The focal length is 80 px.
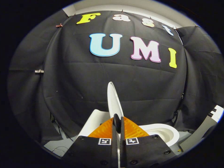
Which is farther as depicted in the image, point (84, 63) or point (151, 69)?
point (151, 69)

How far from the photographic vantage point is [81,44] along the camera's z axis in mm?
622

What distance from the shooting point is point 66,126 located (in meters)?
0.741

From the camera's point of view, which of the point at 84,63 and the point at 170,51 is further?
the point at 170,51

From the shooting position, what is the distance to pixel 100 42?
0.639 meters

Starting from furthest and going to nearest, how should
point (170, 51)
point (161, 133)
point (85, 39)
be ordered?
point (170, 51), point (85, 39), point (161, 133)

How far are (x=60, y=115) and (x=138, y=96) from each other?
37.79 inches

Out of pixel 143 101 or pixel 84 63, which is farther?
pixel 143 101

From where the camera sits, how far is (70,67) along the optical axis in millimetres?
639

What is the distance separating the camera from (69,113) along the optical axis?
2.342ft

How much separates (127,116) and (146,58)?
746mm

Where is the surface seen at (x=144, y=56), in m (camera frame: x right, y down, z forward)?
(0.330, -0.340, 0.701)

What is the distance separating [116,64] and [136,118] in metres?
0.707

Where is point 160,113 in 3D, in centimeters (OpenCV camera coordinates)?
(64.4, 44.8, 80.1)

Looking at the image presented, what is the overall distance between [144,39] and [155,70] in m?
0.435

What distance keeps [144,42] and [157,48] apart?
183mm

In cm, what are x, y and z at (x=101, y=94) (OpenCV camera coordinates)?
(-9.8, 11.5, 70.0)

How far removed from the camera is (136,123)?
78.5 centimetres

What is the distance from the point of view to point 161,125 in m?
0.466

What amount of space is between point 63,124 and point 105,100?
734 millimetres

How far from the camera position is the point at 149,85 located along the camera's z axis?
73.7 cm

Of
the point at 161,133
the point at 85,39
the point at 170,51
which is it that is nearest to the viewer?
the point at 161,133

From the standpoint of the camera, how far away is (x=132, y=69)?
2.312 feet
